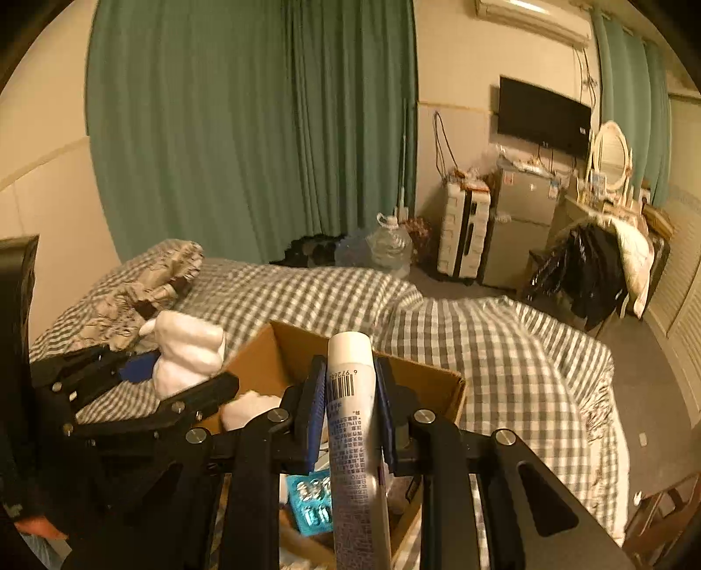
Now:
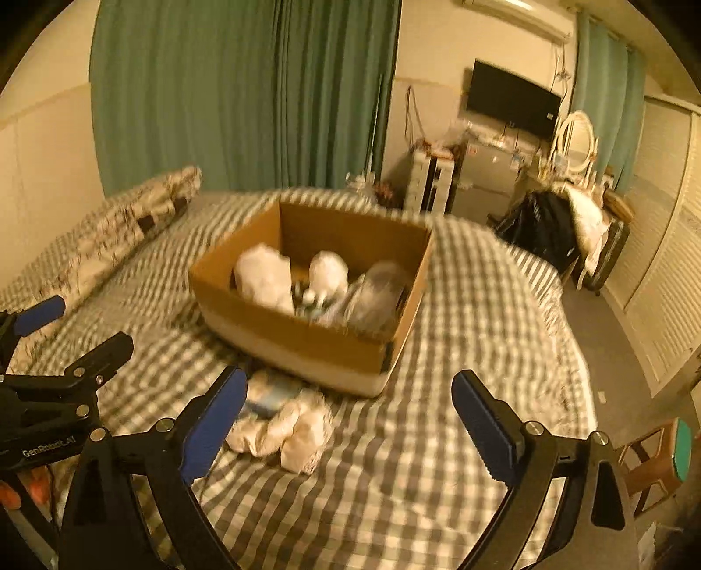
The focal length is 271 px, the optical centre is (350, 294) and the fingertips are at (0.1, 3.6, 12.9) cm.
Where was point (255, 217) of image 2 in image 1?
[242, 347]
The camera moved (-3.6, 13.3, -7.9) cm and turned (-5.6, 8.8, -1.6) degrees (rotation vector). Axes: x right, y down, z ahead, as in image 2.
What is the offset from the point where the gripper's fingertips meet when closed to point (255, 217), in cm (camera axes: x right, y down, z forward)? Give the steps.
Same point in image 1: (242, 347)
Lens distortion: too large to triangulate
Depth by eye ≈ 32.2 cm
Right of the camera ≈ -12.2 cm
Down from the camera ≈ -9.8 cm
Offset = (right, down, depth) - fingertips = (-12.2, -9.8, 32.2) - (0.1, 3.6, 12.9) = (-12.3, -13.4, 19.3) cm
Between the fingers? no
